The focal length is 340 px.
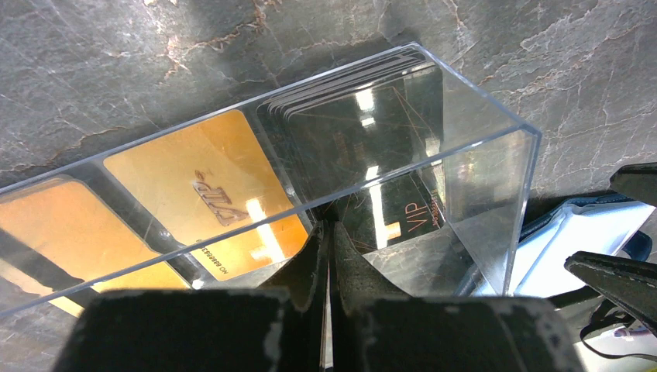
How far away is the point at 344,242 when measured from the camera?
115 millimetres

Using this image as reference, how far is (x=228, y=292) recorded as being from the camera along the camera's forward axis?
0.110ft

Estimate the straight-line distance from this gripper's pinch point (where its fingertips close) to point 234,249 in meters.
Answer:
0.05

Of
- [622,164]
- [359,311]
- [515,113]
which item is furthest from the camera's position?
[622,164]

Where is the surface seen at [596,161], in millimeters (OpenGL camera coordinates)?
(150, 15, -190)

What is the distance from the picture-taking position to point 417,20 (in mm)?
117

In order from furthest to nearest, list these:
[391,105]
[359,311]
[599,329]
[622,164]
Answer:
1. [599,329]
2. [622,164]
3. [391,105]
4. [359,311]

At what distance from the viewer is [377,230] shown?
168mm

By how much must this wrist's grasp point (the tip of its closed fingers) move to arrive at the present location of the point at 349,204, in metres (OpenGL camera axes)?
(0.009, 0.011, -0.004)

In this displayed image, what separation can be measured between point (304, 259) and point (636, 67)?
0.567 feet

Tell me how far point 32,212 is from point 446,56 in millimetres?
172

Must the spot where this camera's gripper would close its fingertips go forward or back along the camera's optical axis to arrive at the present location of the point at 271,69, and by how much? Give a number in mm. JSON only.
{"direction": "back", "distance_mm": 33}

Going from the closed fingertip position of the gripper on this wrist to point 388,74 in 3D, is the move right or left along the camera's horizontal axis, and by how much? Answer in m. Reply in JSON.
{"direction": "right", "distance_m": 0.022}

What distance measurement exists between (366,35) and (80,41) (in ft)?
0.29

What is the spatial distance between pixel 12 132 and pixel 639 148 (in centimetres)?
29.4

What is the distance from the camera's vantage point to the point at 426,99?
0.13 metres

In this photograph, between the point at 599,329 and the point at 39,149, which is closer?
the point at 39,149

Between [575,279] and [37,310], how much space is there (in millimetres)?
369

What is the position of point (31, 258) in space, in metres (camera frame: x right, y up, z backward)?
(-0.129, -0.030, -0.142)

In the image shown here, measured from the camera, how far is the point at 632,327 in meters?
0.38

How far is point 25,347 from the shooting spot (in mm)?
186

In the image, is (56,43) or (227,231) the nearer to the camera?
(56,43)

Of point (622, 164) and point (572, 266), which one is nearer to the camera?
point (572, 266)

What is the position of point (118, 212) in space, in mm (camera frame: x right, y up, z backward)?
(-88, -10, -136)

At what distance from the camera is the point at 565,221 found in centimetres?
20.6

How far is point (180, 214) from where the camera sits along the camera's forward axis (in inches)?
5.51

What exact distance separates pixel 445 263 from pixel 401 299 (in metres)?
0.21
